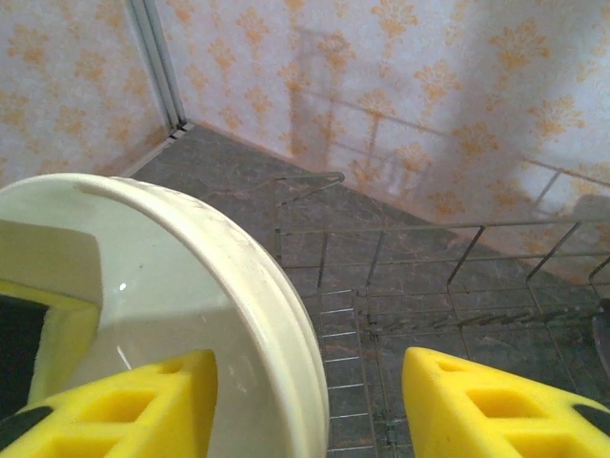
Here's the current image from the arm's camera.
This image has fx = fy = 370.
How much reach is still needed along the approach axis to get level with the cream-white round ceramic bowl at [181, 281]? The axial distance from the jaws to the cream-white round ceramic bowl is 4 cm.
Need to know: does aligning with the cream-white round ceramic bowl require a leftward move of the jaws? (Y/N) Y
